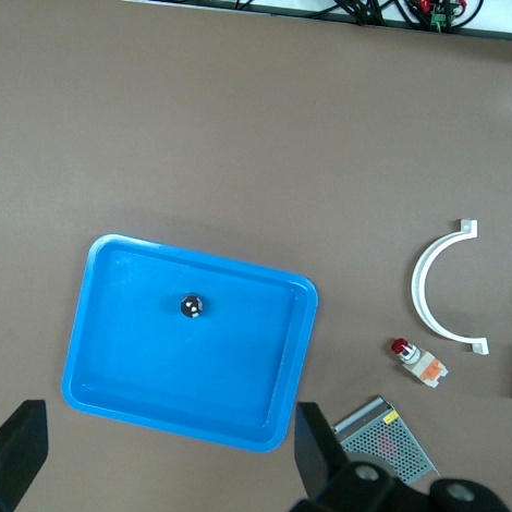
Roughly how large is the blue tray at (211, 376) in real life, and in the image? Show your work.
Real size ≈ 33.1 cm
Opposite edges: (75, 317), (300, 368)
Size in pixels = sqrt((300 - 75)^2 + (368 - 317)^2) = 231 px
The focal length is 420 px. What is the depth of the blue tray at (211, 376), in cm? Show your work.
Distance from the camera = focal length * real size / size in pixels = 420 * 33.1 / 231 = 60.2 cm
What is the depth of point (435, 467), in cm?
63.8
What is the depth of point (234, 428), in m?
0.628
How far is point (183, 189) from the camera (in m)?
0.624
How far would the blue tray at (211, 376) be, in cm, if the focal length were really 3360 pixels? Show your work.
Distance from the camera = focal length * real size / size in pixels = 3360 * 33.1 / 231 = 481.5 cm
